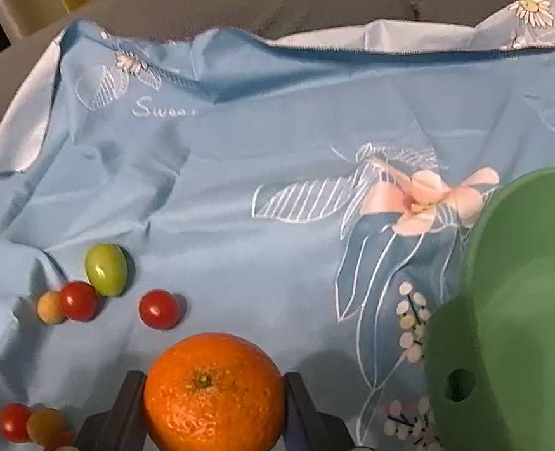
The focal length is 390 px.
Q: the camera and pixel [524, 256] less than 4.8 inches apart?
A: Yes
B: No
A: B: No
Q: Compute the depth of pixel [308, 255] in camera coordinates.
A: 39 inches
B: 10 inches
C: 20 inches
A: B: 10 inches
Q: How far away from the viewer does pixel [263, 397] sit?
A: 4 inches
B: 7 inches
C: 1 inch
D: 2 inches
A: A: 4 inches
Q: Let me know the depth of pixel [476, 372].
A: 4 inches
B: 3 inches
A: A: 4 inches
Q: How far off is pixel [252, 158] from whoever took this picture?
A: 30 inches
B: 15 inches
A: B: 15 inches
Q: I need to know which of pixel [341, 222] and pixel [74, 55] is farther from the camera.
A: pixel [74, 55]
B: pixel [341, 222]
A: A: pixel [74, 55]
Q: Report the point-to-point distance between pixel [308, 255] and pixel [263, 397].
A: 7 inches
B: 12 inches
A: A: 7 inches
